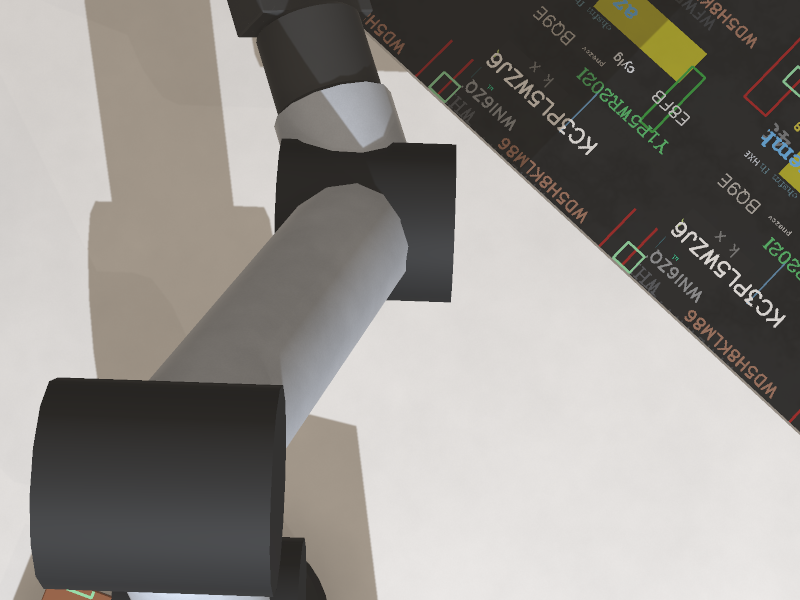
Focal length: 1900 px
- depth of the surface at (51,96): 126.2 cm.
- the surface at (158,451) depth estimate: 77.5 cm.
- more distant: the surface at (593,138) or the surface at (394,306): The surface at (593,138).
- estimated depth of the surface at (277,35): 107.9 cm.
